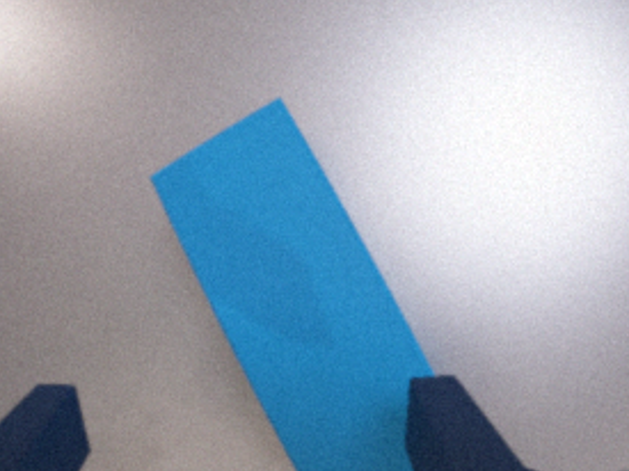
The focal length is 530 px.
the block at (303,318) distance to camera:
11.5 cm
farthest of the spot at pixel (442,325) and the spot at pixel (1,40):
the spot at pixel (1,40)
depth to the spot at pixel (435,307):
13.7 cm
